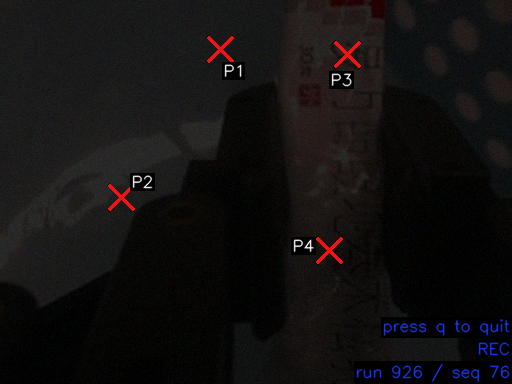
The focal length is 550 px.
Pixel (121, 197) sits 6.0 in from the camera.
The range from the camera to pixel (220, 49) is 6.3 in.
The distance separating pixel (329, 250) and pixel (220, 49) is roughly 3.5 in.
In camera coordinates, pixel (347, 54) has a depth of 3.3 in.
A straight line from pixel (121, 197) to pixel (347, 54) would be 3.5 in long.
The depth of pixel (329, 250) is 3.5 in.
